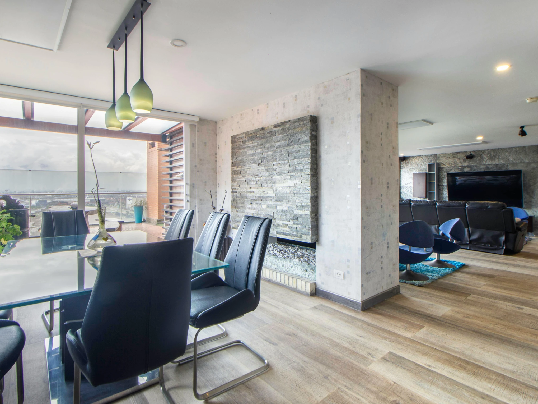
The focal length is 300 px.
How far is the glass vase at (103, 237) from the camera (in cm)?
221.3
